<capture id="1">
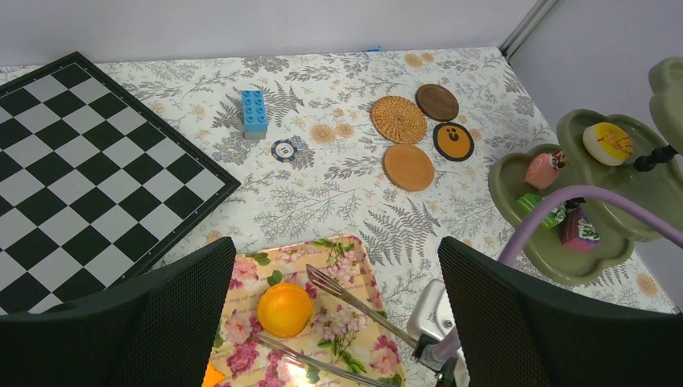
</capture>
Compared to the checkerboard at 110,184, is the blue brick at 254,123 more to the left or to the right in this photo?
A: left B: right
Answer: B: right
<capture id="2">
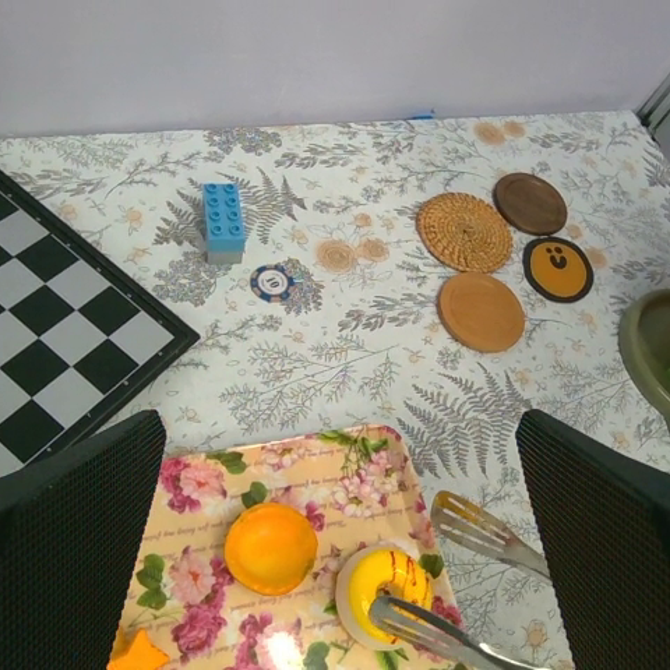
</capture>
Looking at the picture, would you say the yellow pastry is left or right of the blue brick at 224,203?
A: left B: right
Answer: B: right
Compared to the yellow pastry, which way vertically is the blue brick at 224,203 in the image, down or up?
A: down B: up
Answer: B: up
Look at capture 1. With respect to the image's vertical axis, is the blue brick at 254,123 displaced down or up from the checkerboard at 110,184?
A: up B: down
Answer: A: up
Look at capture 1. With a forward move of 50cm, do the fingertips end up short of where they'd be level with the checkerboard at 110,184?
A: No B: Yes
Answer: A: No
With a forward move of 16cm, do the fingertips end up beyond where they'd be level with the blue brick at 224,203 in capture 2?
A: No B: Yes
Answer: A: No
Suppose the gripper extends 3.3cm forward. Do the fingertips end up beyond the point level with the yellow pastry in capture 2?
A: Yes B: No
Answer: B: No
